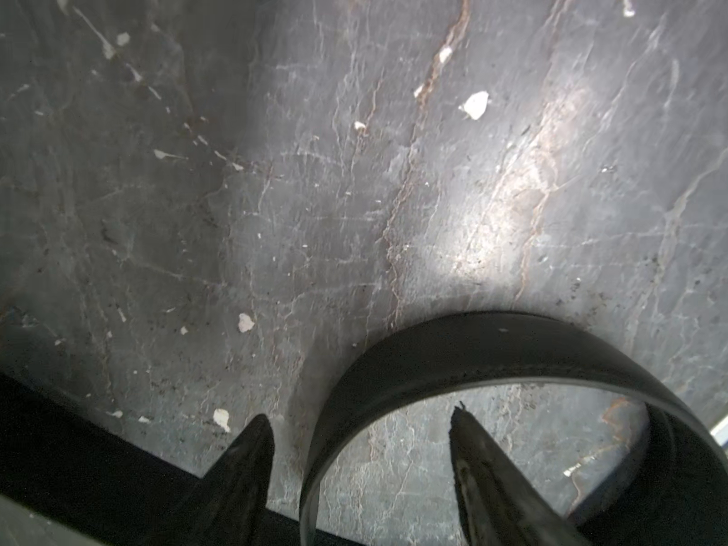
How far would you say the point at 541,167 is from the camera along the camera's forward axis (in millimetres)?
100

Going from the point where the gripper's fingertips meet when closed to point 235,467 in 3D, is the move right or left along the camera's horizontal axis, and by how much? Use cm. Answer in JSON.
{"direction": "left", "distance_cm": 2.9}

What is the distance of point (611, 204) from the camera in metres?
0.103

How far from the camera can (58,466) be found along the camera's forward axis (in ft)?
0.460

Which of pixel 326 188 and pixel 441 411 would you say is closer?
pixel 326 188

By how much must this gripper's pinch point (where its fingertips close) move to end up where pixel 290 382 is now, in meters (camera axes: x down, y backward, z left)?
(-0.003, -0.038, 0.031)

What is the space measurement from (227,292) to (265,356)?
0.100 feet

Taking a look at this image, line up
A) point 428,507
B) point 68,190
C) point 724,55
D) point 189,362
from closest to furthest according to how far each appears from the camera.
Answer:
point 724,55 → point 68,190 → point 189,362 → point 428,507

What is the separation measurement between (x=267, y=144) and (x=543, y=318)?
11.5 centimetres

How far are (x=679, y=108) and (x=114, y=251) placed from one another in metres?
0.198

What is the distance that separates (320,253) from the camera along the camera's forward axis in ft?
0.372

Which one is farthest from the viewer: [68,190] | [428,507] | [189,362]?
[428,507]

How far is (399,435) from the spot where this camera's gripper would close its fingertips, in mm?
53

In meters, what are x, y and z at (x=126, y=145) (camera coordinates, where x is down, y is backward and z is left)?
(-0.041, -0.103, 0.081)

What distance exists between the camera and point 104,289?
0.402ft

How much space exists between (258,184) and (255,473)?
0.081 meters

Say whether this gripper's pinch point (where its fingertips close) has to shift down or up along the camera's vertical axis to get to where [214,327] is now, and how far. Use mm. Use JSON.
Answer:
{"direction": "up", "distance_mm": 27}

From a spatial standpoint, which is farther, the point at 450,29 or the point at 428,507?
the point at 428,507

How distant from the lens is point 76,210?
0.112 m

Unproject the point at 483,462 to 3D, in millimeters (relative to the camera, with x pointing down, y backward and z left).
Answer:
(40, -70, -27)

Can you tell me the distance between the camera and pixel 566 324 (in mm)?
115

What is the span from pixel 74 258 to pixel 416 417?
0.152 meters

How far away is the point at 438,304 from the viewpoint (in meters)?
0.119

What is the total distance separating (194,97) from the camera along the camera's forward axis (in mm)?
97

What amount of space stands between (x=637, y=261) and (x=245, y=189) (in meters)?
0.141

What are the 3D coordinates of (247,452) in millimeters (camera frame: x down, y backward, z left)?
(41, -76, 29)
